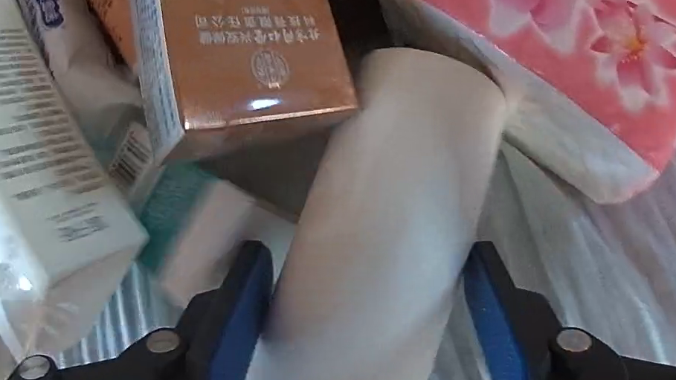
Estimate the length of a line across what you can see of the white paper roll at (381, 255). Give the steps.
Physical span ~ 3.9 cm
Edges: (297, 227), (457, 280)
Apparent span = sqrt((457 - 297)**2 + (280 - 227)**2) = 169 px
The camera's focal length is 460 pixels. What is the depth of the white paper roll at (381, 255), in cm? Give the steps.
Depth = focal length * physical span / apparent span = 460 * 3.9 / 169 = 10.6 cm
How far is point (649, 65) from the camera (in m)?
0.090
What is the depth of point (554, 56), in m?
0.096
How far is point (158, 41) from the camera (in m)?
0.087
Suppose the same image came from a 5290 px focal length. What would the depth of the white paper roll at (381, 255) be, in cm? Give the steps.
Depth = focal length * physical span / apparent span = 5290 * 3.9 / 169 = 122.1 cm
